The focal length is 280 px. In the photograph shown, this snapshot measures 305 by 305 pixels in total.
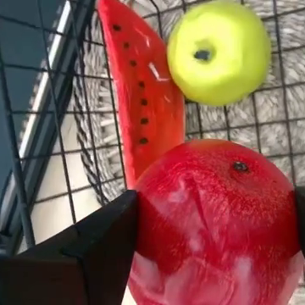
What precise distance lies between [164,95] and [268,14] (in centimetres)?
11.0

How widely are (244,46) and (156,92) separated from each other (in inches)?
3.03

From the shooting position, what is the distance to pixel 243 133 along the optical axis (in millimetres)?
236

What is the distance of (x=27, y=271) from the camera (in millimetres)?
46

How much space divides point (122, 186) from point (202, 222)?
21.4cm

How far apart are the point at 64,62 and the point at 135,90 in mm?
125

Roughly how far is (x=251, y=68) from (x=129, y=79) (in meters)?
0.087

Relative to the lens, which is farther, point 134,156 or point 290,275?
point 134,156

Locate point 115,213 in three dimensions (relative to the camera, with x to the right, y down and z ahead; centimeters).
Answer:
(-1.1, 1.9, 8.5)

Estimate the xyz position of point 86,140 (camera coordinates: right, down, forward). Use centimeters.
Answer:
(-7.0, -1.2, 30.8)

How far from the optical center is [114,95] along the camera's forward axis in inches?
11.42

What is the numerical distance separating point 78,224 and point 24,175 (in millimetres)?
284

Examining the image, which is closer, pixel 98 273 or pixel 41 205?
pixel 98 273

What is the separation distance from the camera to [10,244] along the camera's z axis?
356mm

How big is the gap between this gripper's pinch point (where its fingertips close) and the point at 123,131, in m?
0.111

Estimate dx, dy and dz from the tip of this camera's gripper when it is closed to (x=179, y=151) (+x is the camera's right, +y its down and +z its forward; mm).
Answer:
(-13, -21, 5)

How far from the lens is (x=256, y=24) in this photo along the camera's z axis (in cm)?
17.5

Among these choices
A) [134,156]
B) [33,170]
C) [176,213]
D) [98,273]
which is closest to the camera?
[98,273]

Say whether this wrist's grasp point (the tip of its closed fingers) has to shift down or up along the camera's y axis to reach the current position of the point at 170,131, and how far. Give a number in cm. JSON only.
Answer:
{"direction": "up", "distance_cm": 3.7}

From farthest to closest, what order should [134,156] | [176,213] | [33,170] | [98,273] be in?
[33,170] → [134,156] → [176,213] → [98,273]

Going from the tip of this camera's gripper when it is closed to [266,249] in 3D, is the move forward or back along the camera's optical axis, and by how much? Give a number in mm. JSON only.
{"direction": "back", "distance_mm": 21}

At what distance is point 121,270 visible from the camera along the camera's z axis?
8.5cm

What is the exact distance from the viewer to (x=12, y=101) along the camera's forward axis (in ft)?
1.114

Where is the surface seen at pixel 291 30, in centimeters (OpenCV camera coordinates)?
(11.3, -9.9, 21.1)

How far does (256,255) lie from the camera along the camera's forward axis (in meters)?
0.085

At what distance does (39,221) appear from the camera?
0.355 metres
